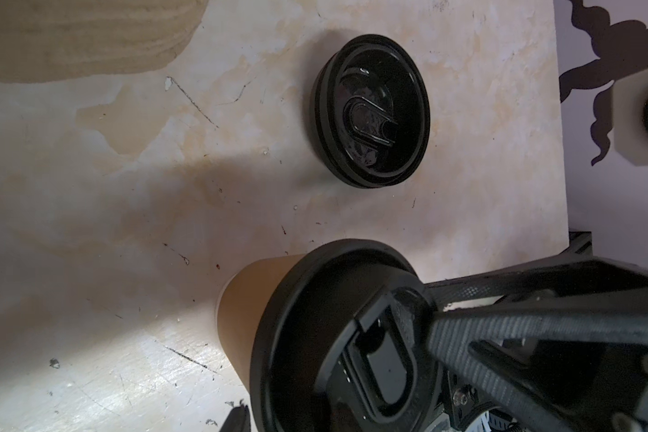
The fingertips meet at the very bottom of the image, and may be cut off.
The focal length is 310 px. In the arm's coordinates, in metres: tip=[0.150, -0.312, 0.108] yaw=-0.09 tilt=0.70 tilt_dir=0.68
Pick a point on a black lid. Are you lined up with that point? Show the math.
Black lid: pixel (299, 331)
Going straight down, the gripper lands at: (283, 423)
Error right in the image ≈ 0.007 m
Error up in the image ≈ 0.027 m
Image right, in the arm's axes = (cos(yaw), sin(yaw)) = (cos(-0.09), sin(-0.09)) = (0.996, -0.090)
Image up, in the arm's axes = (-sin(yaw), cos(yaw)) = (0.090, 0.996)
Move = error right × image right + error up × image up = 0.007 × (0.996, -0.090) + 0.027 × (0.090, 0.996) = (0.009, 0.026) m
New position = tip + move = (0.150, -0.312) + (0.009, 0.026) = (0.159, -0.286) m
Length of the move = √(0.009² + 0.026²) = 0.028 m
Lined up (within 0.02 m)? 0.028 ≥ 0.02, so no
